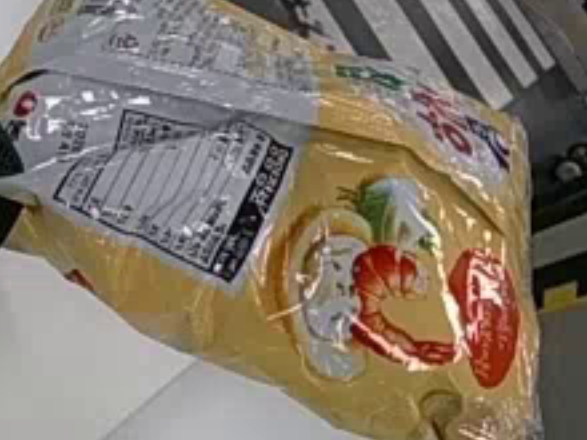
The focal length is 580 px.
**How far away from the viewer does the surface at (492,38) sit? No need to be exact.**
About 454 centimetres.

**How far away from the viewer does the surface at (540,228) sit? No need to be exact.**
About 206 centimetres.

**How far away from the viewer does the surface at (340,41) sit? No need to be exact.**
About 266 centimetres.

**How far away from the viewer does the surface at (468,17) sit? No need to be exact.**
About 435 centimetres.

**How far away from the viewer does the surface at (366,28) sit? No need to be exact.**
About 293 centimetres.

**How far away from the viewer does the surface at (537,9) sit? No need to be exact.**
About 612 centimetres.

